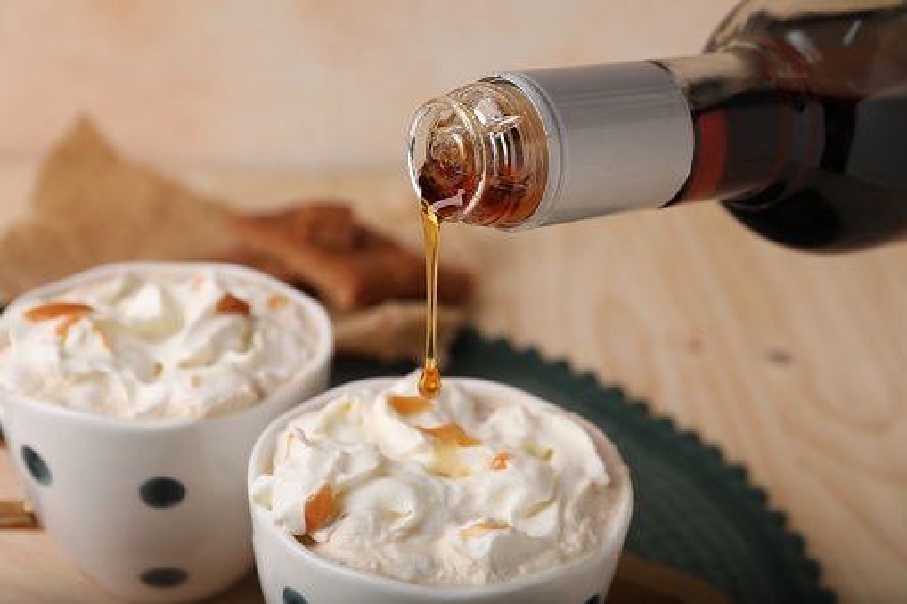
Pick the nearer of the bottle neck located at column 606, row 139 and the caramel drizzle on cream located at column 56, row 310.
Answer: The bottle neck.
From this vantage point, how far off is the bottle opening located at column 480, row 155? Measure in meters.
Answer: 0.378 meters.
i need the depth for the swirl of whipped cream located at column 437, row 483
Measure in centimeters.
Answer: 39.4 centimeters.
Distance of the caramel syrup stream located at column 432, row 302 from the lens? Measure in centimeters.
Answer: 41.2 centimeters.
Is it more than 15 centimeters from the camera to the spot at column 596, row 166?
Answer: Yes.
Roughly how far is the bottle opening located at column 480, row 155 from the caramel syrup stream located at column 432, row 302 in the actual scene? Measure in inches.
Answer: 1.8 inches.
